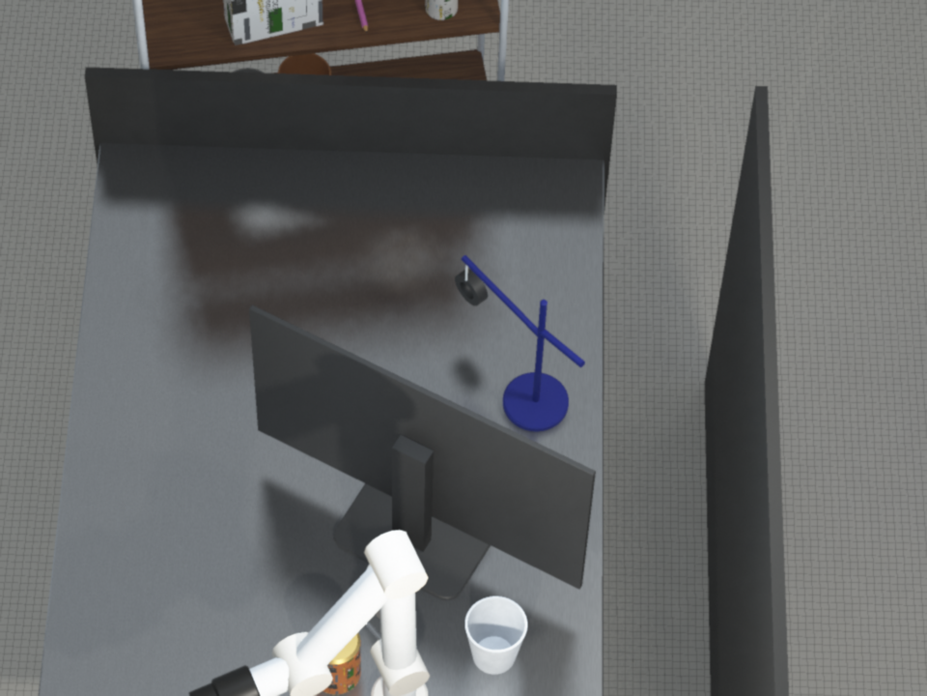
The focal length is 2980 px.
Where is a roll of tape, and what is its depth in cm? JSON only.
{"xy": [471, 287], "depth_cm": 463.7}
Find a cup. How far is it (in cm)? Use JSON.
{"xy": [495, 633], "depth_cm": 447.7}
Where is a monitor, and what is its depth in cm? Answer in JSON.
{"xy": [420, 462], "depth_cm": 432.5}
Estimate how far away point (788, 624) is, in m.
5.325
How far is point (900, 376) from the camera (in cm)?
560.7
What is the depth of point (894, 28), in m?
6.048
